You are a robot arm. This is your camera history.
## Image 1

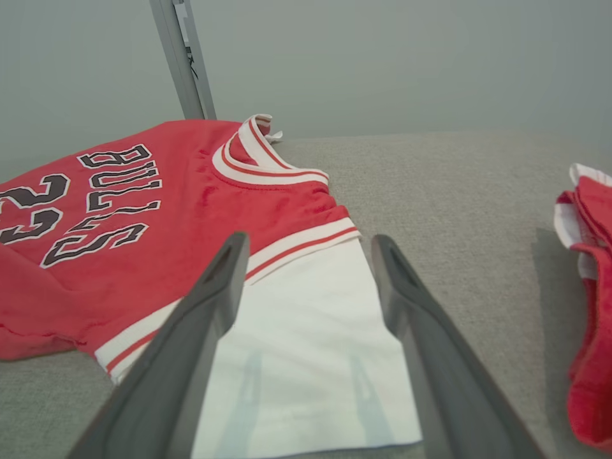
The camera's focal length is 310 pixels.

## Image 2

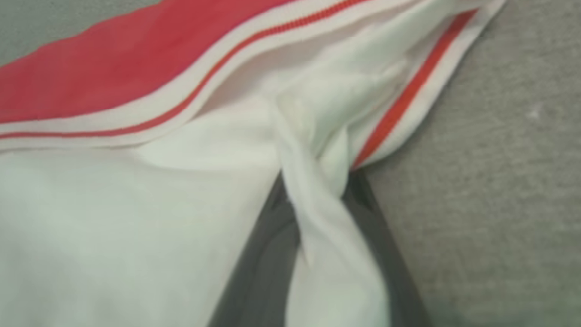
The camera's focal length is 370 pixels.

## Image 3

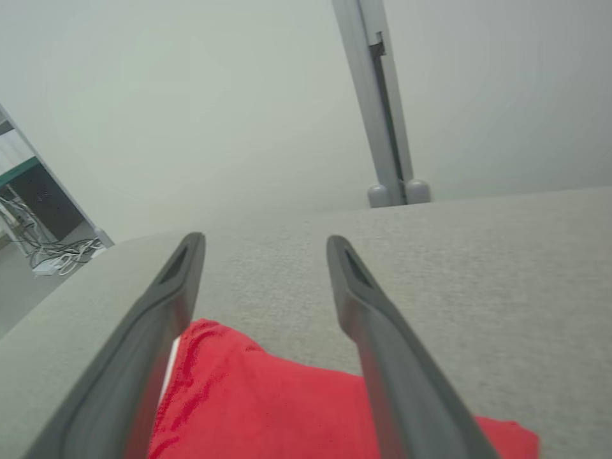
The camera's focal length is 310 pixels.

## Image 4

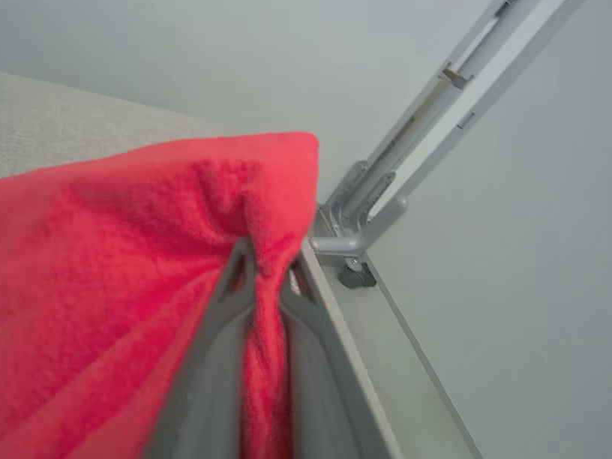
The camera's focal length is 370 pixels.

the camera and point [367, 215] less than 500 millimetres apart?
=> No.
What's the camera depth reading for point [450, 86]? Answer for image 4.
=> About 793 millimetres.
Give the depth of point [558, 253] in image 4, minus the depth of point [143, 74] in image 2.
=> 441 millimetres.
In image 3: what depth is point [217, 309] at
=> About 288 millimetres.
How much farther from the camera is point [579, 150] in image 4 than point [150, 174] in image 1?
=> 284 millimetres.
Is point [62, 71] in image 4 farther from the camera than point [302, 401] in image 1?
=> Yes.
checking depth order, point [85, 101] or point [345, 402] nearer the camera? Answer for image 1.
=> Point [345, 402].
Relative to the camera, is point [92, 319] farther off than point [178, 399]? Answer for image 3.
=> Yes.
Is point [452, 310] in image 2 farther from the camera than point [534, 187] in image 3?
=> No.
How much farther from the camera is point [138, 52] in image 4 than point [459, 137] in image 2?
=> 486 millimetres.
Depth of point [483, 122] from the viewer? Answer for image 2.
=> About 77 millimetres.
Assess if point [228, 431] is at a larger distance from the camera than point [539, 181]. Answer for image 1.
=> No.
